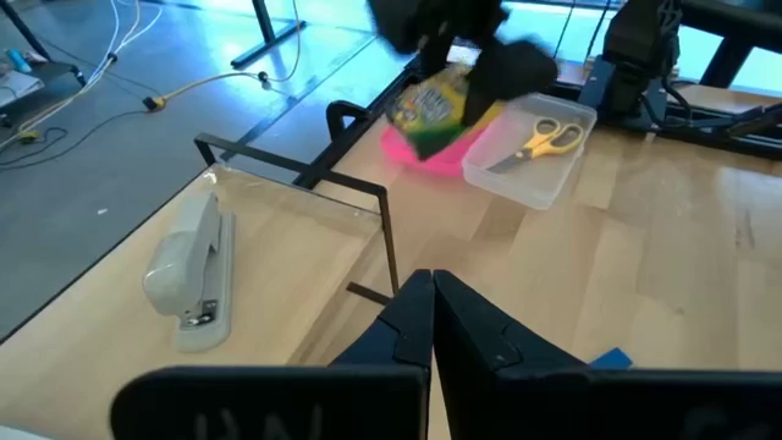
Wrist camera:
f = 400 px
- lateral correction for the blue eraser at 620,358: Right.
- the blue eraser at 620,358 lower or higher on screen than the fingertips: Lower.
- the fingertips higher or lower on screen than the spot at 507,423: Higher.
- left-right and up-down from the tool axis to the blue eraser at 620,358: 0.208 m right and 0.197 m down.
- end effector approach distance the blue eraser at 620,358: 0.218 m.
